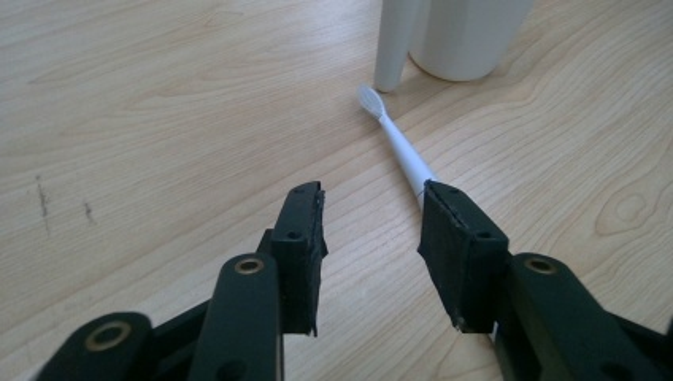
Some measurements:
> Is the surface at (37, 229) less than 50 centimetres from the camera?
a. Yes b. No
a
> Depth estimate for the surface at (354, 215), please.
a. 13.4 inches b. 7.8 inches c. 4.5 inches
b
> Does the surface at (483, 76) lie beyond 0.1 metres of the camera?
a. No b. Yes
b
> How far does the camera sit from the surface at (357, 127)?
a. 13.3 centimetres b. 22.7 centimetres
b
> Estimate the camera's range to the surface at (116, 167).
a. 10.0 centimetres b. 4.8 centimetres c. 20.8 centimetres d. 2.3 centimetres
c
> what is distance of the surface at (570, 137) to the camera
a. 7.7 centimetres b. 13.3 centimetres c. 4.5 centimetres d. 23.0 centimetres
d
